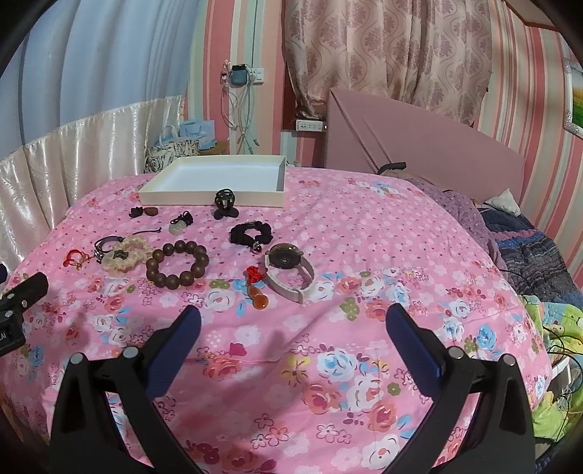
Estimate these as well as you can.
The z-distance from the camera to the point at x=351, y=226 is 392 mm.
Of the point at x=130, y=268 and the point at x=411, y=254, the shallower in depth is the point at x=130, y=268.
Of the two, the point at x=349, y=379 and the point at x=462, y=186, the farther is the point at x=462, y=186.
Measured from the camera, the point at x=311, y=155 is 1243 mm away.
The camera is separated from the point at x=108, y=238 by 312 mm.
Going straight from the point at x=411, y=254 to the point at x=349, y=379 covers 242 mm.
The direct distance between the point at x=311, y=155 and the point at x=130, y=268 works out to 1161 mm.
